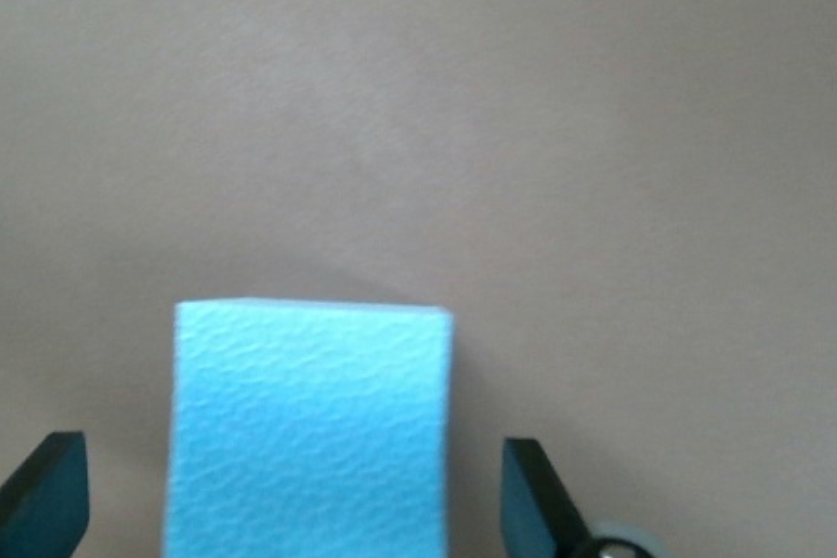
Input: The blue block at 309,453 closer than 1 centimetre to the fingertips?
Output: no
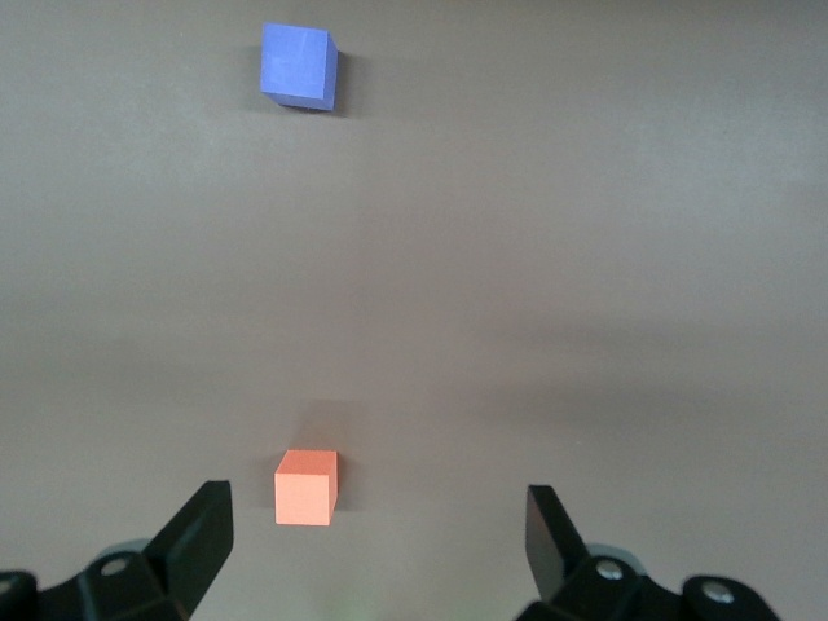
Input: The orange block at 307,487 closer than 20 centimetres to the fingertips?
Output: no
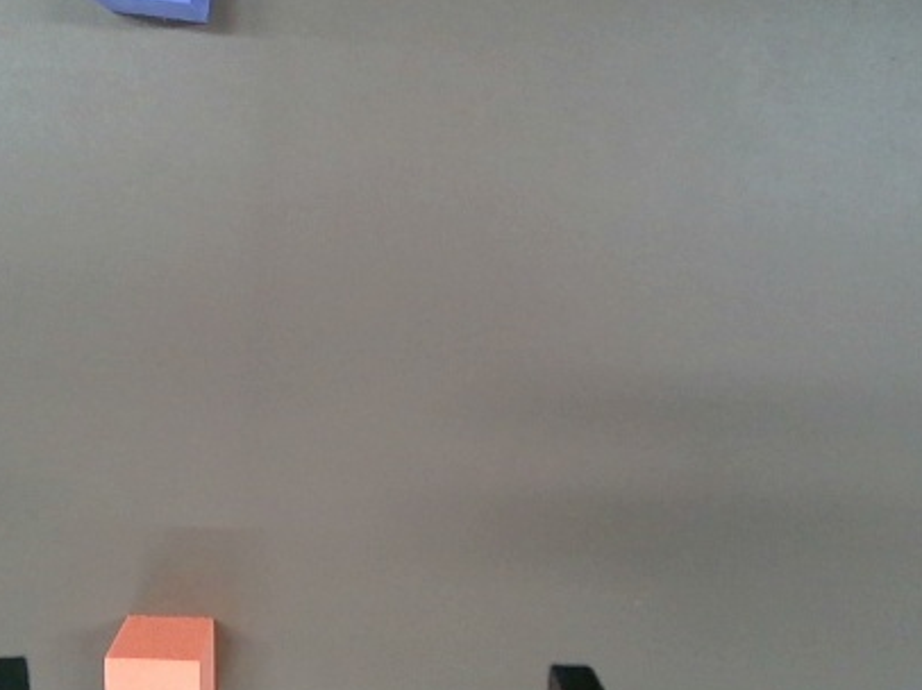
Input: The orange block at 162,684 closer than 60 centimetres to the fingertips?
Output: yes
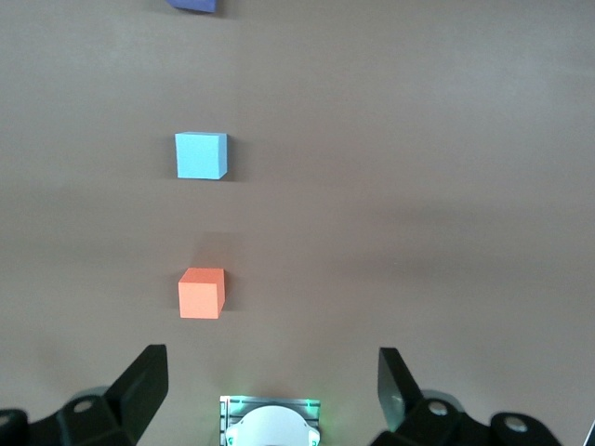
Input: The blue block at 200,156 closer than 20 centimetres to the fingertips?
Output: no
